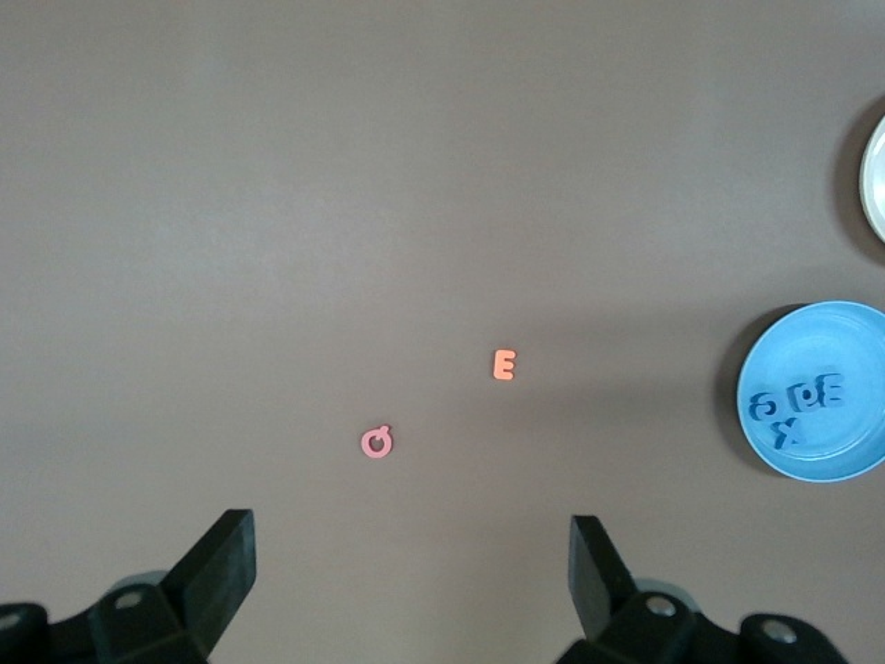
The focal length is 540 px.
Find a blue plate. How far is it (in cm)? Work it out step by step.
Location: (812, 374)
Edges: (811, 305), (811, 480)
Span in pixels = 480 - 305 = 175 px
Real span: about 19.2 cm
Distance from the camera = focal length * real span / span in pixels = 540 * 19.2 / 175 = 59.2 cm
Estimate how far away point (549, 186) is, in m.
0.567
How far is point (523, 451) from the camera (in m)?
0.599
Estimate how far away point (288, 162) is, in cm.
56.2
